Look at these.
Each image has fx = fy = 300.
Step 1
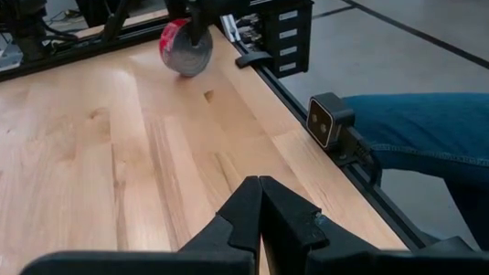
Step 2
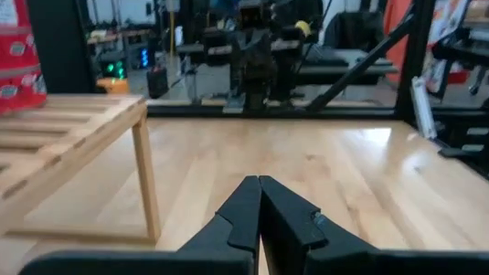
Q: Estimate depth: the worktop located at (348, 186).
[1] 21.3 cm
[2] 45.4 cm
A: 2
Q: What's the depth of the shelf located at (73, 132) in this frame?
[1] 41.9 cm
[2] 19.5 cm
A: 2
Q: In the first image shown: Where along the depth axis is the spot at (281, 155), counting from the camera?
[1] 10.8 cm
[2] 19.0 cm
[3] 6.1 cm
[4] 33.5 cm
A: 4
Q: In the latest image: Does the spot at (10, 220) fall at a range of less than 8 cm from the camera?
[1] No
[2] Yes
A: 1
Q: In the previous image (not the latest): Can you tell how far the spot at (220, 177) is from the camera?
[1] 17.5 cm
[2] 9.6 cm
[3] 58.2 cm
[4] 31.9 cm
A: 4
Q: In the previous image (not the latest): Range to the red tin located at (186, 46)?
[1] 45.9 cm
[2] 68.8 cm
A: 1
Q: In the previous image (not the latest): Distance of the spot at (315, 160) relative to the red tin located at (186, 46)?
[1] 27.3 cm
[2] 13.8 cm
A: 1
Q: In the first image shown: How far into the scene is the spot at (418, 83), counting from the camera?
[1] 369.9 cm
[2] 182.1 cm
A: 2
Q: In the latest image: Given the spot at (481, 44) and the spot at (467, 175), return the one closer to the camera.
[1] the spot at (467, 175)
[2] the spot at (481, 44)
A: 1
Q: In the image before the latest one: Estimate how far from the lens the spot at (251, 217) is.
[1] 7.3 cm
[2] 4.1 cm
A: 1
